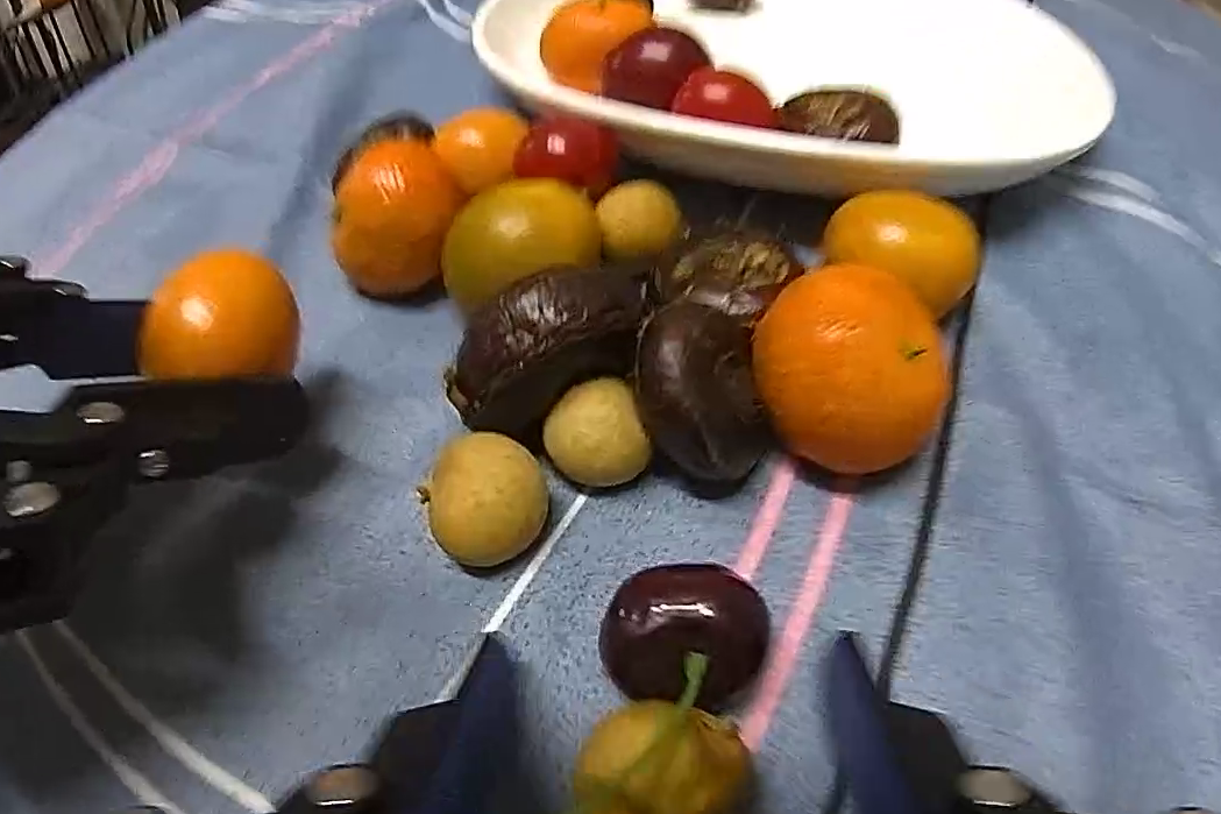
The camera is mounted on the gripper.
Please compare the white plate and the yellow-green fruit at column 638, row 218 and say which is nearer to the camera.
the yellow-green fruit
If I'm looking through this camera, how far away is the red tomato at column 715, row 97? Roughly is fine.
approximately 184 mm
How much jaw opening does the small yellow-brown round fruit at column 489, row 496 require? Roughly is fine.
approximately 25 mm
